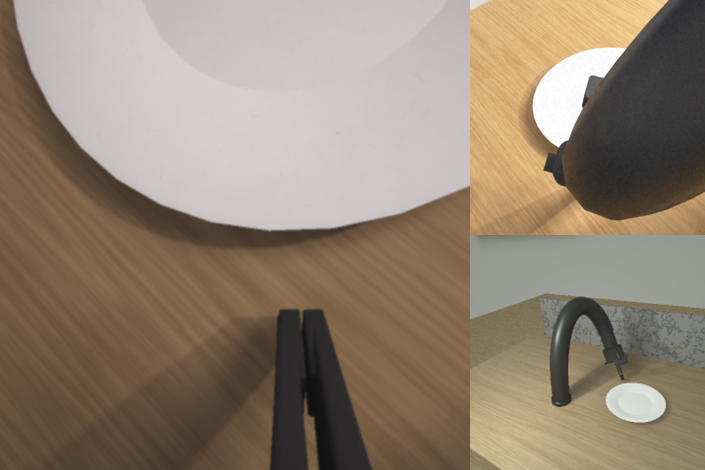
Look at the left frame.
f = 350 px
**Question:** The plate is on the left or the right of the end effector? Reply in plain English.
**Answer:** Relative to my fingers, the plate is on my right.

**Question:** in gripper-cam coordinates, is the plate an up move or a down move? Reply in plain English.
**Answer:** To aim directly at the plate, the end effector must shift, in its own camera frame, up.

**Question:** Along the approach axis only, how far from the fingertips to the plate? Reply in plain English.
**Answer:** The axial distance from the jaws to the plate is 47 millimetres.

